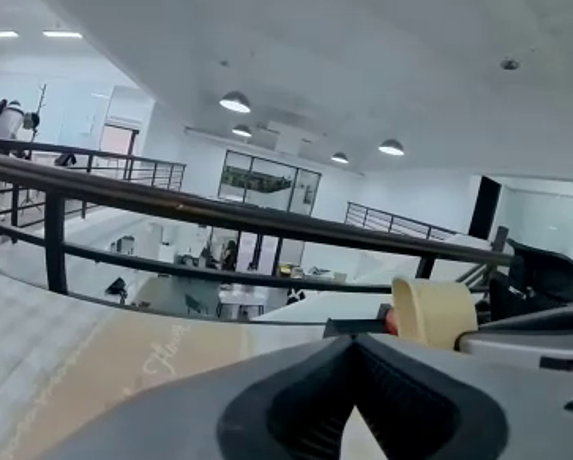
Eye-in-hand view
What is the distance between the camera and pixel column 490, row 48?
6.2ft
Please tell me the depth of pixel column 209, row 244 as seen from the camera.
24.7ft
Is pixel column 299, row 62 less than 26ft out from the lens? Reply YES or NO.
YES
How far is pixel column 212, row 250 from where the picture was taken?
24.9ft
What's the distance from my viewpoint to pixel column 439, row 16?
6.1ft
